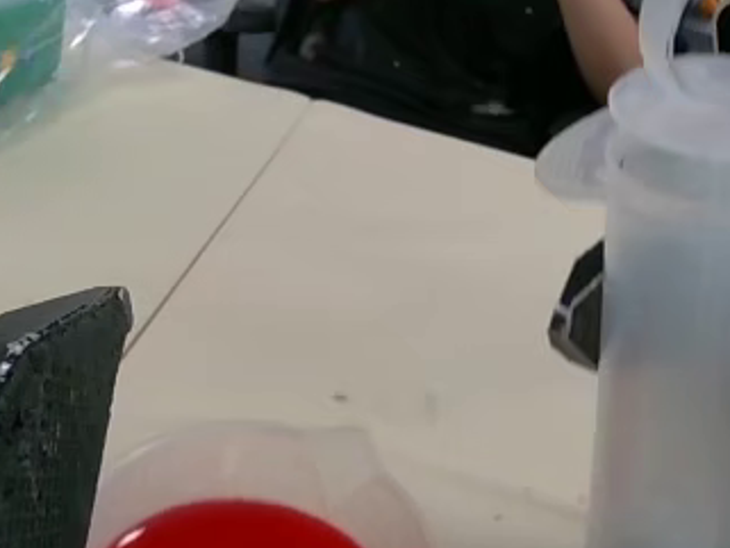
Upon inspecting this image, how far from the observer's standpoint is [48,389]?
3.06 inches

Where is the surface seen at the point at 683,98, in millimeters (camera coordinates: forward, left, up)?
(160, -57, 31)

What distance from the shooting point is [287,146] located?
0.630 metres

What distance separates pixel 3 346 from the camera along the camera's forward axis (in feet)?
0.247

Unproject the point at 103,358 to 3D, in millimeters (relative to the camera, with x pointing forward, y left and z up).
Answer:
(93, 27, -9)

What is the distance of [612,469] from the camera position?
19.4 cm

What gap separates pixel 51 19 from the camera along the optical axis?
571 millimetres

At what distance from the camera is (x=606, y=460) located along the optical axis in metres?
0.196

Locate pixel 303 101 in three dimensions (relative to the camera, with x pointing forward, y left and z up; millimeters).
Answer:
(709, 48, 137)

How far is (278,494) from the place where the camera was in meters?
0.253

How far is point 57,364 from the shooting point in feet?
0.264

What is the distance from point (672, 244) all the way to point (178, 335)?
31.3 centimetres

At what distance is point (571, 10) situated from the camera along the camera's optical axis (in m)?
0.999
